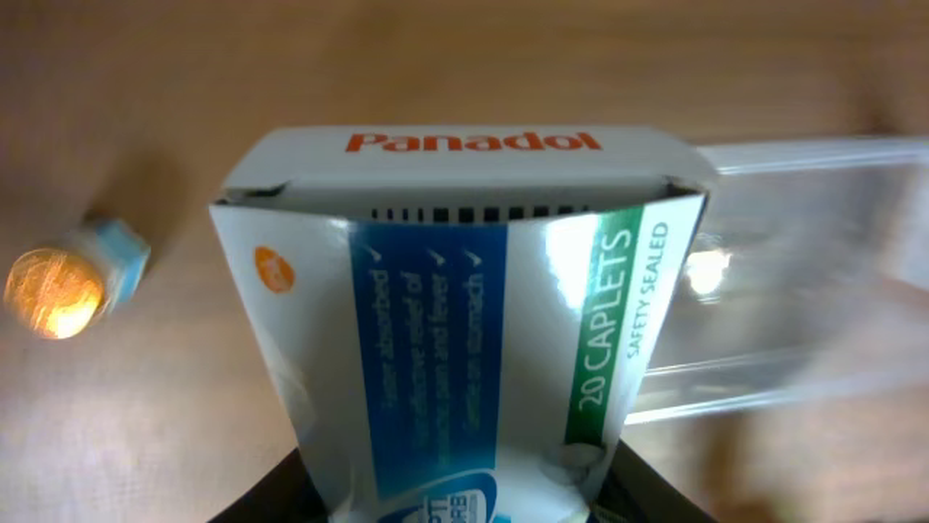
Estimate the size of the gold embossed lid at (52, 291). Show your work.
Physical size ~ 4.2 cm
Edge pixels: (28, 326), (78, 256)
Size in the image = sqrt((78 - 28)**2 + (326 - 256)**2) = 86 px
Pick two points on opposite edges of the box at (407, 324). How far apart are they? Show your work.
Physical size ~ 4.7 cm
Edge pixels: (253, 324), (661, 324)
Size in the image = 661 - 253 = 408 px
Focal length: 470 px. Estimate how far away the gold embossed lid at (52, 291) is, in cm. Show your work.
Distance from the camera = focal length * physical size / size in the image = 470 * 4.2 / 86 = 23.0 cm
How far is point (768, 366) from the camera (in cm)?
37.8
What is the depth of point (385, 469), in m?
0.06
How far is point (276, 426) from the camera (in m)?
0.32
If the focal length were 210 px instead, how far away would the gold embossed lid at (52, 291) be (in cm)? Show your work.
Distance from the camera = focal length * physical size / size in the image = 210 * 4.2 / 86 = 10.3 cm
